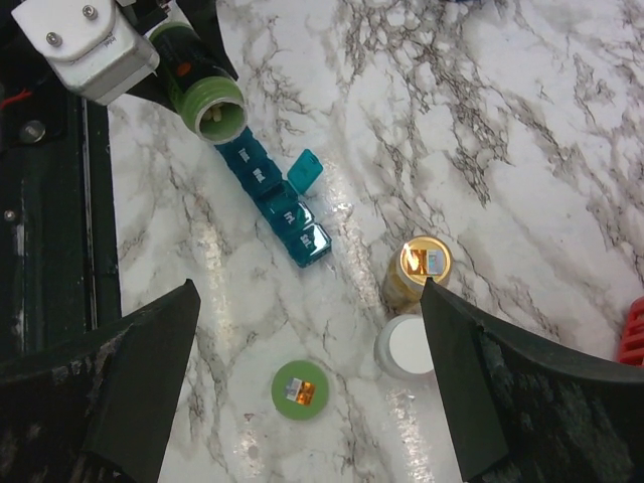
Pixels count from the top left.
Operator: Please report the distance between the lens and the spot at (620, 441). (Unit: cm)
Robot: 5.6 centimeters from the camera.
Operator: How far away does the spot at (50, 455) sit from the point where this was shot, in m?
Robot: Its depth is about 0.069 meters.
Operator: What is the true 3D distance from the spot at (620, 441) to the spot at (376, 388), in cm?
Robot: It comes to 31.3 centimeters.
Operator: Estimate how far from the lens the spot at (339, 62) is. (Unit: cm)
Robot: 45.8 centimeters.
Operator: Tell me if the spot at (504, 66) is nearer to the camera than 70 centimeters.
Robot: Yep
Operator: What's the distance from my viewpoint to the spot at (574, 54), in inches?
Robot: The depth is 17.4 inches.
